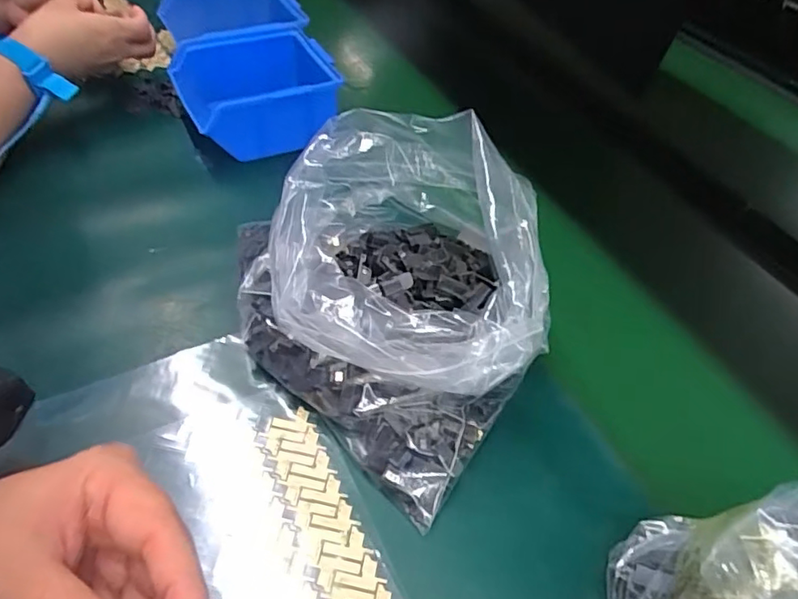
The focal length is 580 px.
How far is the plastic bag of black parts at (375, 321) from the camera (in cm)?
37.4
